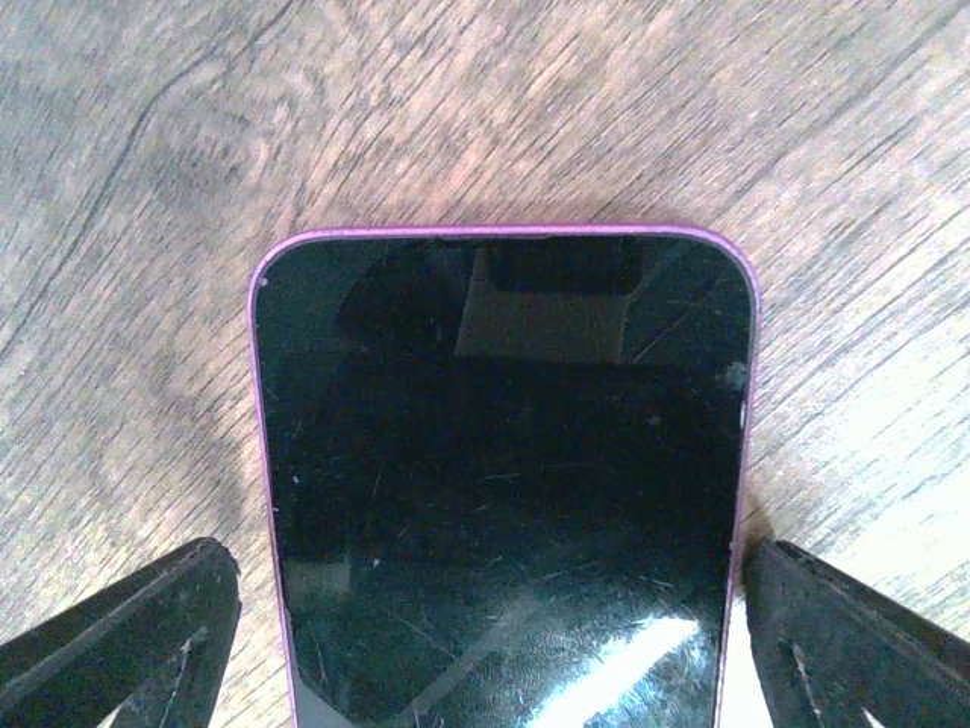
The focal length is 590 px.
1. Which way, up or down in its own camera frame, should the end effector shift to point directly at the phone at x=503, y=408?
up
